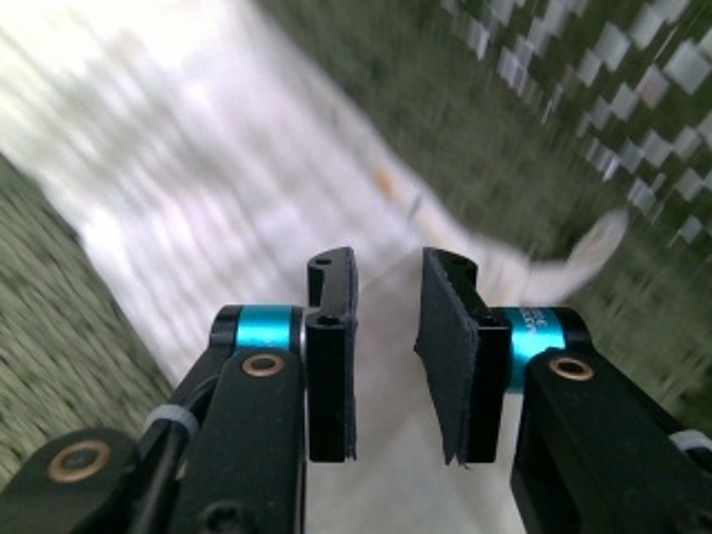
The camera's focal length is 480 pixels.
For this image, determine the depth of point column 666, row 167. Point column 666, row 167 sits about 12.3 cm away.
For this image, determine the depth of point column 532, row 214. Point column 532, row 214 sits about 14.1 cm away.
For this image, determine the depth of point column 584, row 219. Point column 584, row 219 sits about 14.2 cm away.
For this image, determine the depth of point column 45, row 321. Point column 45, row 321 sits about 13.5 cm away.
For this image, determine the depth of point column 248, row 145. Point column 248, row 145 sits about 14.0 cm away.
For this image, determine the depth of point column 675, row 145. Point column 675, row 145 sits about 11.5 cm away.
